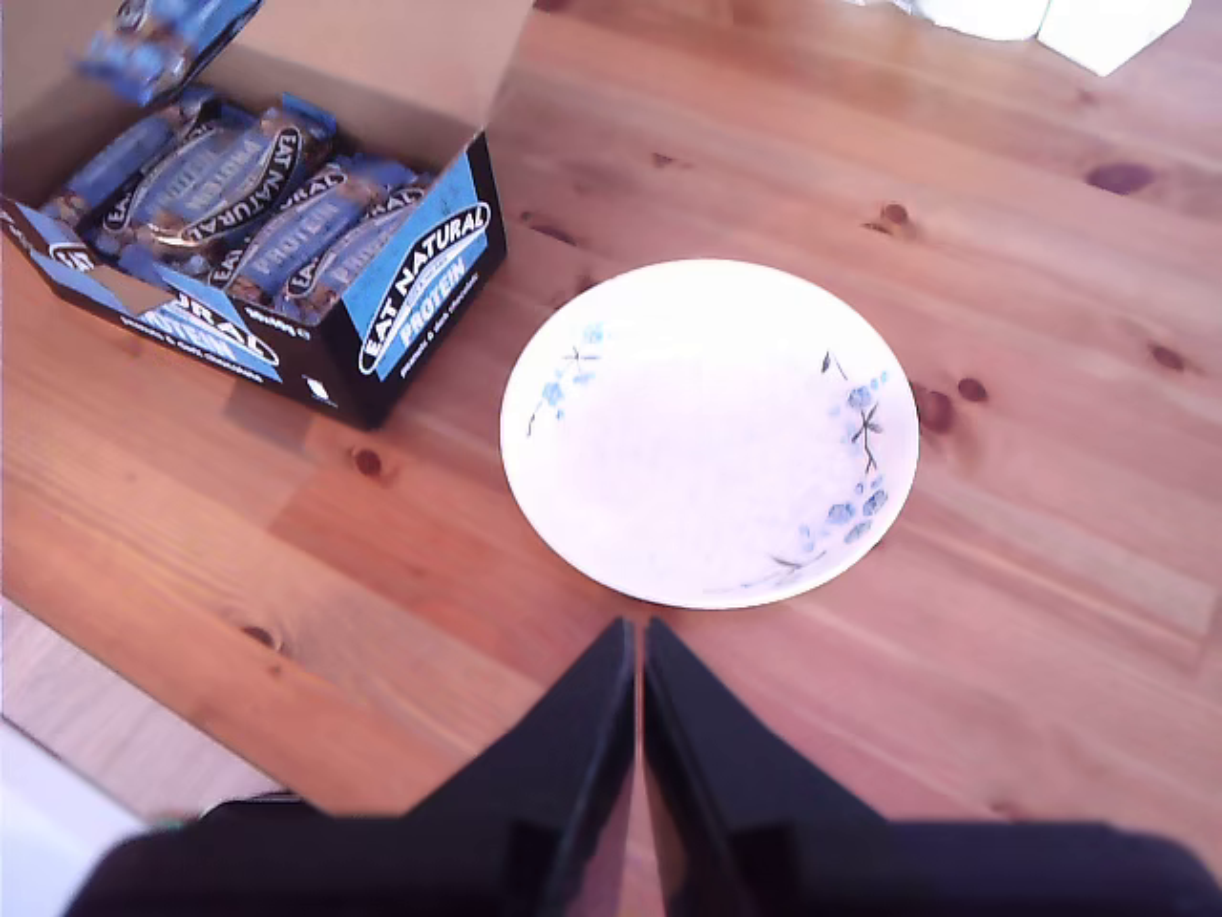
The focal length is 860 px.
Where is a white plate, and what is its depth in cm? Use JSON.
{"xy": [711, 421], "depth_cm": 43.6}
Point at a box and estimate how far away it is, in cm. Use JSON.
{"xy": [405, 71], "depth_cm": 44.5}
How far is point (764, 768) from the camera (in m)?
0.086
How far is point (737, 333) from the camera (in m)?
0.455
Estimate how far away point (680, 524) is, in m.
0.407
